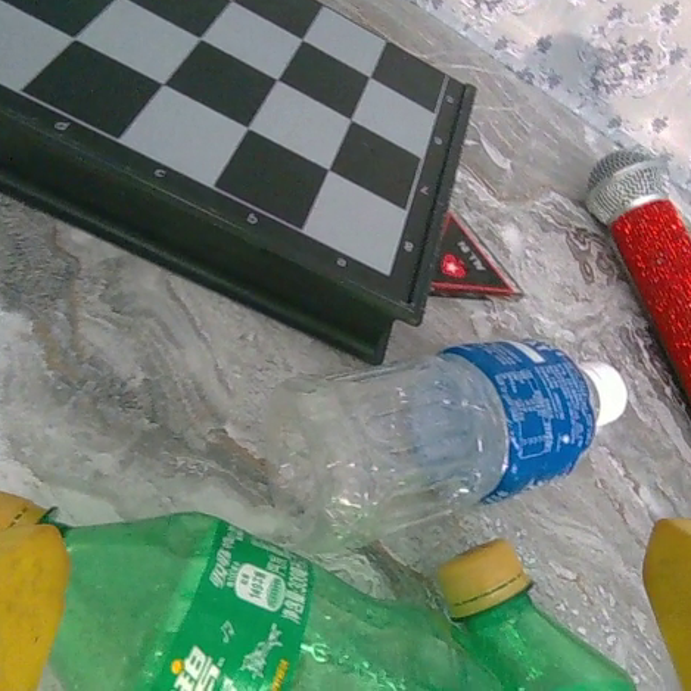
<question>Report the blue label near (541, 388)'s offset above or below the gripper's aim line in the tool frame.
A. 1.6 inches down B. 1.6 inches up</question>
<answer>A</answer>
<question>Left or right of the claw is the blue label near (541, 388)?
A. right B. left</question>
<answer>A</answer>
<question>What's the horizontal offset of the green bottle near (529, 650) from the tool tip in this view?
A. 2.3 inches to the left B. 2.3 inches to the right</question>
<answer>B</answer>
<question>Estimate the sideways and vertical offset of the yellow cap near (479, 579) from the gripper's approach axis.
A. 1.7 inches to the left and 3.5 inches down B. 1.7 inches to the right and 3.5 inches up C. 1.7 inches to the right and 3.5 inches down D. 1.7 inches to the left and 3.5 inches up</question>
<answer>C</answer>
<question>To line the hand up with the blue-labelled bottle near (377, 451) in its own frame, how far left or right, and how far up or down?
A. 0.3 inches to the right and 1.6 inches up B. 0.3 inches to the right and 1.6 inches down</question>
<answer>B</answer>
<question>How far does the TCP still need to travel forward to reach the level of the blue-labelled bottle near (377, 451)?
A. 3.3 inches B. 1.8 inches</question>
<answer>A</answer>
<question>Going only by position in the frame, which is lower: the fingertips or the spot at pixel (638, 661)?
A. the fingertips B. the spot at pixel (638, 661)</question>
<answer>B</answer>
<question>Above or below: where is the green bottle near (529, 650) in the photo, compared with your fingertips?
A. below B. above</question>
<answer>A</answer>
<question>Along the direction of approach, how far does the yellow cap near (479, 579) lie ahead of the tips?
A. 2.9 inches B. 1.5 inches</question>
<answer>A</answer>
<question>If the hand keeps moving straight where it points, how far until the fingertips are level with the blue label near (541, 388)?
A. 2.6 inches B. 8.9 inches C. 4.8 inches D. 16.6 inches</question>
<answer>C</answer>
